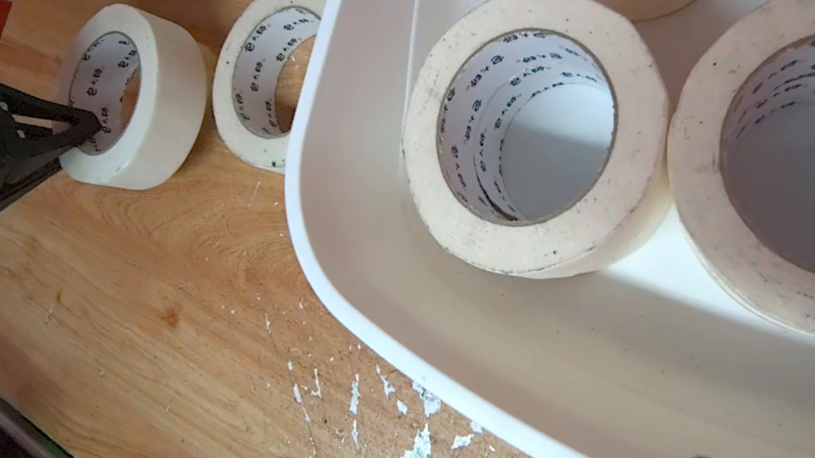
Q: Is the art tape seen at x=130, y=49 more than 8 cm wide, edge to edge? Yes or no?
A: yes
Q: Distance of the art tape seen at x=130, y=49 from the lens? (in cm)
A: 41.4 cm
